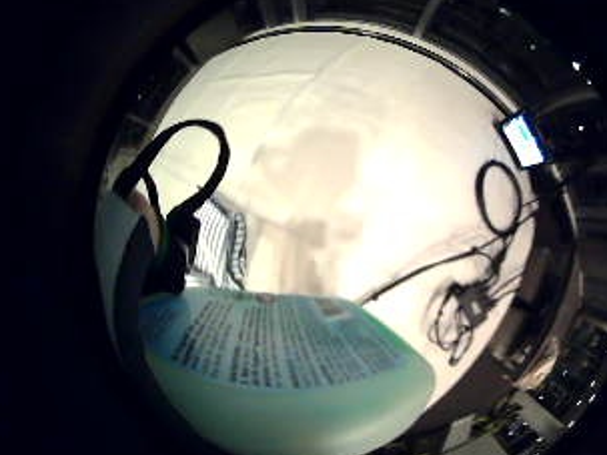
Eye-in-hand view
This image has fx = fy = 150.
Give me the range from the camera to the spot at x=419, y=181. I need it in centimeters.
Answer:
That's 15.8 cm.
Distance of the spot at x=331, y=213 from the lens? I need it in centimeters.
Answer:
Its depth is about 19.7 cm.
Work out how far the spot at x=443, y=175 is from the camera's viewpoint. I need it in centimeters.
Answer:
It's about 14.4 cm away.
